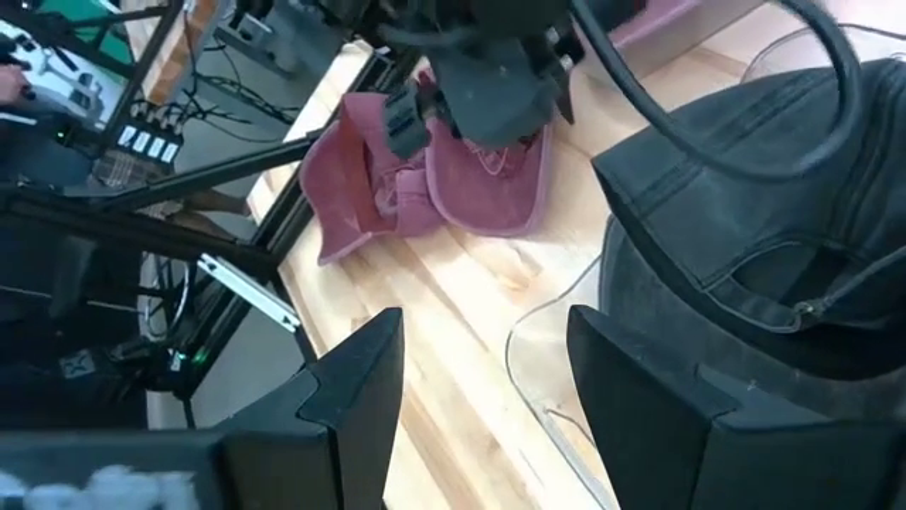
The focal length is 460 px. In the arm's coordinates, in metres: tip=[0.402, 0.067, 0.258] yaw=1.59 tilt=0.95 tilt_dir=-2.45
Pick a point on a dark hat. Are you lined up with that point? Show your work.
Dark hat: at (766, 199)
Where the gripper would land if it went straight down: (733, 379)
Offset right in the image: about 0.047 m
Offset up in the image: about 0.080 m
Image right, in the arm's axes = (cos(yaw), sin(yaw)) = (cos(1.59), sin(1.59)) = (-0.019, 1.000)
Image up, in the arm's axes = (-sin(yaw), cos(yaw)) = (-1.000, -0.019)
Move = offset right * image right + offset up * image up = 0.047 * (-0.019, 1.000) + 0.080 * (-1.000, -0.019) = (-0.081, 0.045) m
Target = tip + move = (0.402, 0.067) + (-0.081, 0.045) = (0.321, 0.112) m
Length of the move = sqrt((-0.081)^2 + 0.045^2) = 0.093 m
Lined up (within 0.02 m)? 0.093 >= 0.02, so no
